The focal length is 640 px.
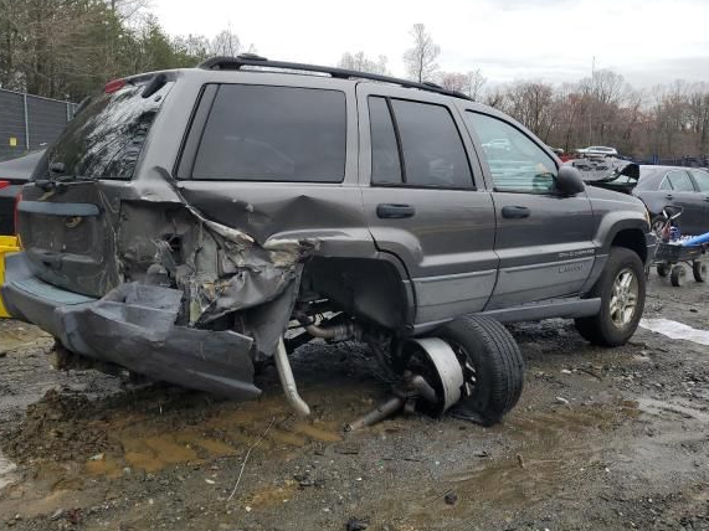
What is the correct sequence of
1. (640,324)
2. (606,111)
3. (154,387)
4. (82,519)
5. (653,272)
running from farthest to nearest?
(606,111)
(653,272)
(640,324)
(154,387)
(82,519)

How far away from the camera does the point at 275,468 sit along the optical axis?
3328mm

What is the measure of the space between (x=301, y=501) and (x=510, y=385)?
4.76ft

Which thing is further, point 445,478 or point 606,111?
point 606,111

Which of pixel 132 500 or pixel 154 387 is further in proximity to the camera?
pixel 154 387

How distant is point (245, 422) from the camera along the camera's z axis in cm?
386

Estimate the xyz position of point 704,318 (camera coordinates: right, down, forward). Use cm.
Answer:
(387, 58, 719)

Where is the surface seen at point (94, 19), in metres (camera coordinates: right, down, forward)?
(-9.83, -9.34, 24.18)

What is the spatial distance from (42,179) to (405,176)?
213 cm

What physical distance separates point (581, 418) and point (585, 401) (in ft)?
1.23

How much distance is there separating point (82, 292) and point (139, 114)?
97 centimetres

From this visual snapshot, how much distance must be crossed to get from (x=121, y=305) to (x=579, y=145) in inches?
2452

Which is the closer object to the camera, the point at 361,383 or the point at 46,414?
the point at 46,414

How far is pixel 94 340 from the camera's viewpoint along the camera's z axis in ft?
9.64

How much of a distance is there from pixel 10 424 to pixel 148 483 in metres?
1.17

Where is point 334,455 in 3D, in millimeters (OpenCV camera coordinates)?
(-108, 1028, 3479)

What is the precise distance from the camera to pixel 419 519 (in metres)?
2.90

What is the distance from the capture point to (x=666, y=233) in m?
9.51

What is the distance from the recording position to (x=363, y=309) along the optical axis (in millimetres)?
3864

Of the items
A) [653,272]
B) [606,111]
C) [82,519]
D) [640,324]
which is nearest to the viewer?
[82,519]

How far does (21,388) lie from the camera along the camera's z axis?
4.31 metres

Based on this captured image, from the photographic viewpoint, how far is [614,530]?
2860 millimetres

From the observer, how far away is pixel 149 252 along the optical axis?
302cm
